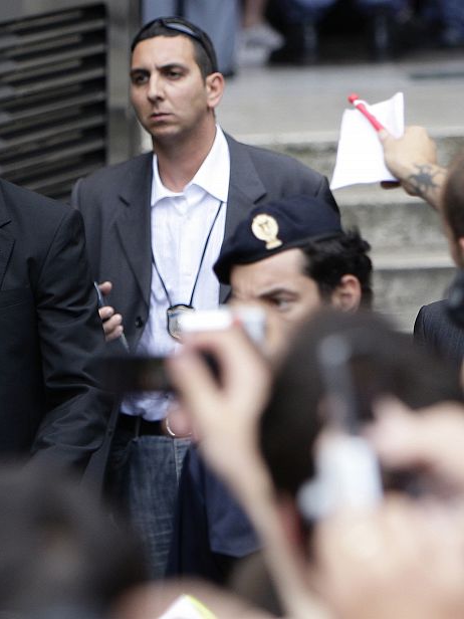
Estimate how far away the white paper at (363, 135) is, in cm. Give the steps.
Edge pixels: (402, 93), (331, 189)
True size ≈ 33.2 cm
Size in the image = √((402 − 331)² + (189 − 93)²) = 119 px
Focal length ≈ 3190 px
Depth = focal length × true size ÷ size in the image = 3190 × 33.2 ÷ 119 = 890.0 cm
